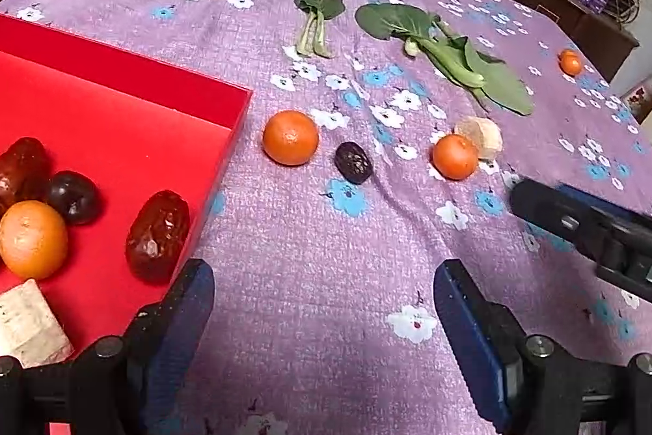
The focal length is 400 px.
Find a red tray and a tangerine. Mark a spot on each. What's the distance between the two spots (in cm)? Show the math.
Red tray: pixel (139, 124), depth ≈ 22.8 cm
Tangerine: pixel (454, 157), depth ≈ 26.7 cm
Gap across the image ≈ 20.5 cm
Depth gap = 26.7 - 22.8 = 3.9 cm
Distance = √(gap across the image² + depth gap²) = √(20.5² + 3.9²) = 20.9 cm
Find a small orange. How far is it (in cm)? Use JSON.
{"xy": [31, 233], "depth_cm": 13.2}
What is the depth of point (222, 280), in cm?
18.2
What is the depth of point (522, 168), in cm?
31.7
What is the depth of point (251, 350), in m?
0.162
